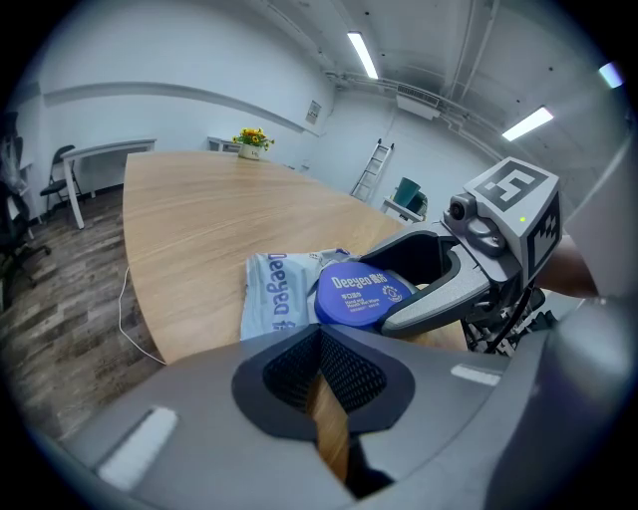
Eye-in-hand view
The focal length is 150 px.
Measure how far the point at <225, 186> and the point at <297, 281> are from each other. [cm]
Approximately 29.7 cm.

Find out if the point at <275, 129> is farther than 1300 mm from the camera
Yep

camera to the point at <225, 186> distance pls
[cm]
Roughly 28.7 cm from the viewpoint.

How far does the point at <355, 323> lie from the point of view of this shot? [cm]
9.9 cm.

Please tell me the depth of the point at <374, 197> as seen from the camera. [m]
Depth: 3.542 m.

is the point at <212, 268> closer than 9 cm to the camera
Nope

